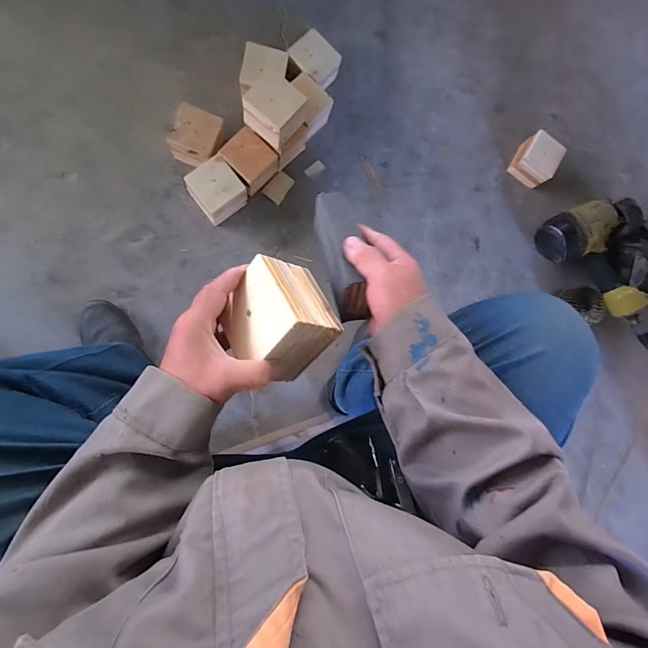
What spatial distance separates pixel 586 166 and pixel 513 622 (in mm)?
1168

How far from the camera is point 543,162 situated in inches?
35.66

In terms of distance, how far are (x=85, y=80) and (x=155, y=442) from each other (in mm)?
909

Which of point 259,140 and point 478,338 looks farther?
point 259,140

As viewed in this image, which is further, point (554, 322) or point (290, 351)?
point (554, 322)

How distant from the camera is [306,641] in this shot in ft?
0.63

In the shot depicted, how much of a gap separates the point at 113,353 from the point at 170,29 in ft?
2.54

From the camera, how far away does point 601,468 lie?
3.036 ft

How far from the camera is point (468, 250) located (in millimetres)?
903

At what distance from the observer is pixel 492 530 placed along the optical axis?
0.28 metres

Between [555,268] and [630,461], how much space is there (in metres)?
0.54

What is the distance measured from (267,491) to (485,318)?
328 millimetres

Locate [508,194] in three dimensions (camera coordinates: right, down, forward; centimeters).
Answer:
(48.5, -33.9, 95.1)

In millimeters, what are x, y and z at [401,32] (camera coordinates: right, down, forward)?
(202, -756, 937)

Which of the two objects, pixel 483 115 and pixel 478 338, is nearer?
pixel 478 338

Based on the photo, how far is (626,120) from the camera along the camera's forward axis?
998 mm

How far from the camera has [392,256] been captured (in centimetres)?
38.1

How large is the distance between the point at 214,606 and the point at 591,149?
49.67 inches

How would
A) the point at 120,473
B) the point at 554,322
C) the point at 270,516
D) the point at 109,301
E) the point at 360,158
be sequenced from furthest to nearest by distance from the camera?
1. the point at 360,158
2. the point at 109,301
3. the point at 554,322
4. the point at 120,473
5. the point at 270,516

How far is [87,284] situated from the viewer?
751 mm

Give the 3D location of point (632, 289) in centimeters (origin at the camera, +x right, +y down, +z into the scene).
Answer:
(73.9, -8.2, 86.7)

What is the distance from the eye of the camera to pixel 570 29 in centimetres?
97.8

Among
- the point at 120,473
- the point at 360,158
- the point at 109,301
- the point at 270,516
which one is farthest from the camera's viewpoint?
the point at 360,158
